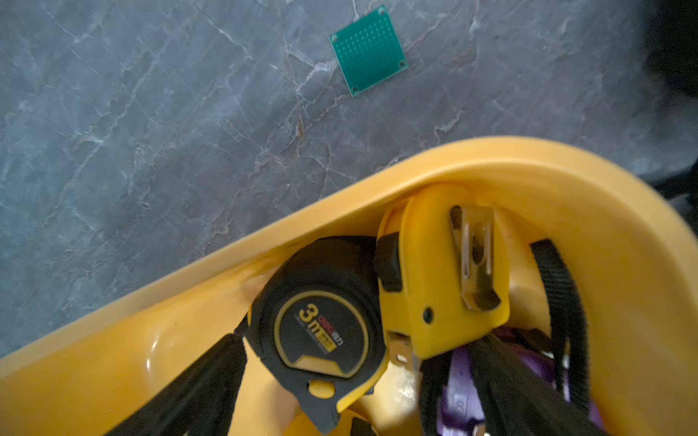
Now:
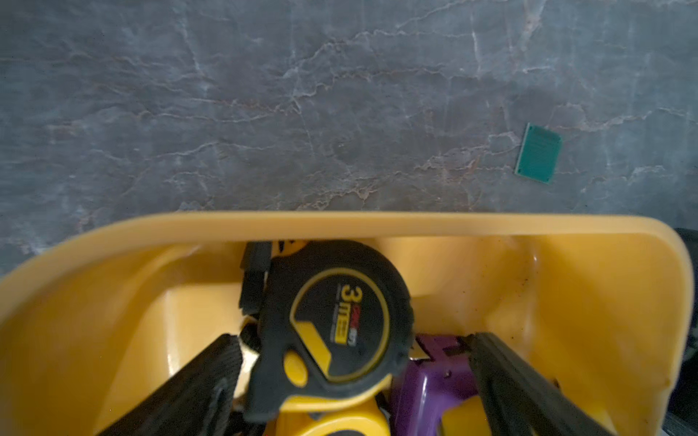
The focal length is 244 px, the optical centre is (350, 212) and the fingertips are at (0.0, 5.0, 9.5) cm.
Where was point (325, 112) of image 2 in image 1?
[163, 194]
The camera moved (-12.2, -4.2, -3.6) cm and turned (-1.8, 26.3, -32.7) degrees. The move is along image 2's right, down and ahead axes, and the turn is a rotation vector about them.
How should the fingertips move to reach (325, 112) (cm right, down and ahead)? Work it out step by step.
Match in image 1: (163, 194)
Lens distortion: small
Without the rotation = (163, 194) rotated by (1.8, -26.3, 32.7) degrees = (-47, -45)
Disparity in x = -47 - 325 = -372 px
Pixels from centre = -47 - 350 = -397 px
Depth = (focal length · move right - pixels from centre · move ahead) / disparity = (244 · (-12.2) - (-397) · (-3.6)) / (-372) = (-2976.8 - 1429.2) / (-372) = -4406 / (-372) = 11.8 cm
Right of the camera ≈ -1.2 cm
Down from the camera ≈ -4.6 cm
Offset = (right, down, depth) - fingertips = (-1.2, -4.6, 11.8) - (0.0, 5.0, 9.5) = (-1.2, -9.6, 2.3) cm
Is that point where the fingertips would close? no
